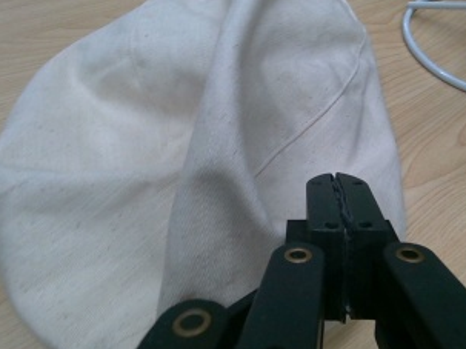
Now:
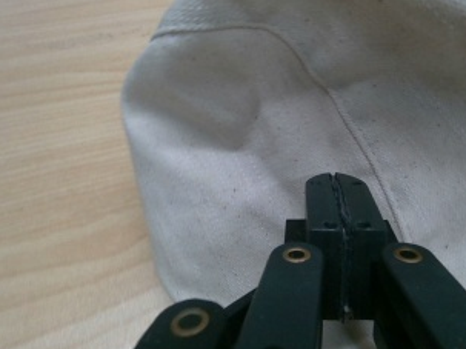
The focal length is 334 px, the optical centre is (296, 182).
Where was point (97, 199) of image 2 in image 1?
out of view
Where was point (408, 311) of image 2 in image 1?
on the gripper
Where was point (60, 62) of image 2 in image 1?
out of view
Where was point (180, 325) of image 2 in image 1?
on the gripper
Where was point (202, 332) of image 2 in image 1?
on the gripper
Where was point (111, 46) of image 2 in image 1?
out of view
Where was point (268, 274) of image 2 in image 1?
on the gripper
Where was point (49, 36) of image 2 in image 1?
out of view
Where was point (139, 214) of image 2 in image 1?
out of view
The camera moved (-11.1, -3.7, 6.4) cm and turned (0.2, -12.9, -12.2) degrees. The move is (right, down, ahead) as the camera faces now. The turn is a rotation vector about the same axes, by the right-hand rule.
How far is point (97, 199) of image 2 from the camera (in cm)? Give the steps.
Same point in image 1: out of view, so can't triangulate
Estimated depth ≈ 13.8 cm
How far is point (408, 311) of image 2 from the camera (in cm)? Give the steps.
Same point in image 1: it moves with the camera, so can't triangulate
Estimated depth ≈ 6.0 cm
